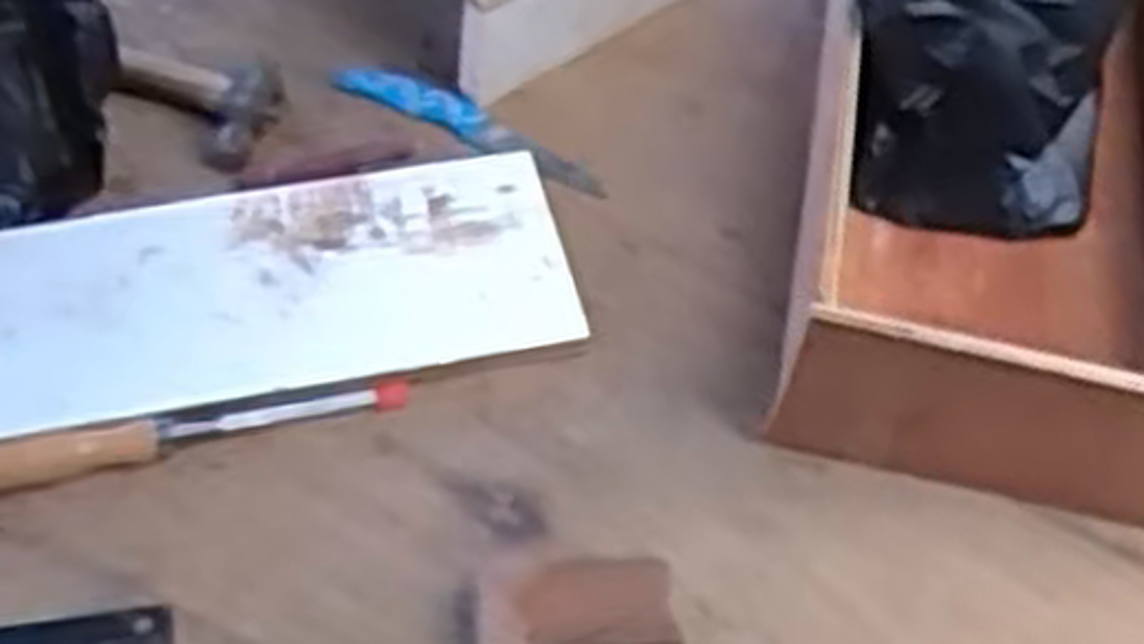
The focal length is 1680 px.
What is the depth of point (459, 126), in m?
1.026
